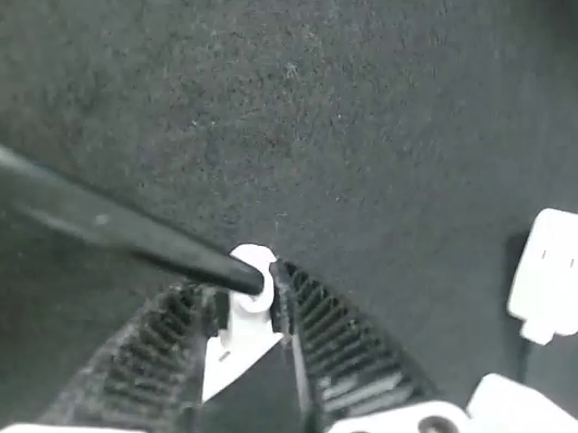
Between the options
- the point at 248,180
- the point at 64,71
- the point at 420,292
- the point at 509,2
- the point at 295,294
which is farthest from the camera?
the point at 509,2

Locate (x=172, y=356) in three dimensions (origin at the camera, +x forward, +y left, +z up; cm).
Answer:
(9.4, 2.2, -2.7)

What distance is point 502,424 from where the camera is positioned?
19.9 centimetres

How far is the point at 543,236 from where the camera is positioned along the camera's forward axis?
22.1 cm

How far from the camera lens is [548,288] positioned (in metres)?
0.216

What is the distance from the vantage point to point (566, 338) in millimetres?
242

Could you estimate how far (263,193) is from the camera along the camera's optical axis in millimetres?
182

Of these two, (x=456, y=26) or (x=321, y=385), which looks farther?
(x=456, y=26)

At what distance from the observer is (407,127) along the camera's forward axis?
8.33 inches

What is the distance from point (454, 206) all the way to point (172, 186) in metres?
0.124

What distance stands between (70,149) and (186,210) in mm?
41

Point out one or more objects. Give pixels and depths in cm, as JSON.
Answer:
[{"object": "white plug", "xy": [255, 305], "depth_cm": 12.2}]

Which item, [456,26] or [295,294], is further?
[456,26]

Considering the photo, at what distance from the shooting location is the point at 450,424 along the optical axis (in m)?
0.080

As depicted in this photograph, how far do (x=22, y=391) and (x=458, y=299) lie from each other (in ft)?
0.552

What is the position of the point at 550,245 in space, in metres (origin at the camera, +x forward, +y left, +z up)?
(0.219, -0.114, -0.013)

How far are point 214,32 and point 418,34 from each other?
93mm

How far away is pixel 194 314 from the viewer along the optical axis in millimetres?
107
